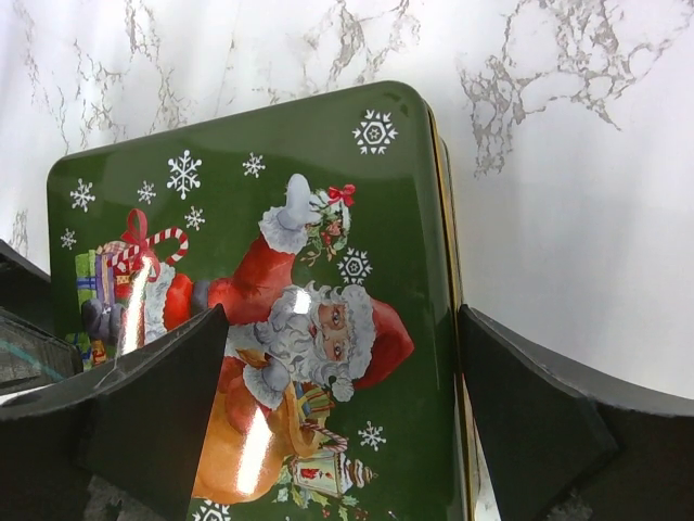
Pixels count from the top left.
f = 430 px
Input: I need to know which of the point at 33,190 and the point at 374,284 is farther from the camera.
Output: the point at 33,190
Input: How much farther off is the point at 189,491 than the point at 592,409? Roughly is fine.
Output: ~5 cm
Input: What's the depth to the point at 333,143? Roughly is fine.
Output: ~14 cm
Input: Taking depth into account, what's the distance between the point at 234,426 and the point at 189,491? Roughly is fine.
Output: ~4 cm
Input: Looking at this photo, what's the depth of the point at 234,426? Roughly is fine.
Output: ~15 cm
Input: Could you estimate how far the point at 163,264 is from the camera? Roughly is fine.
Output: ~16 cm
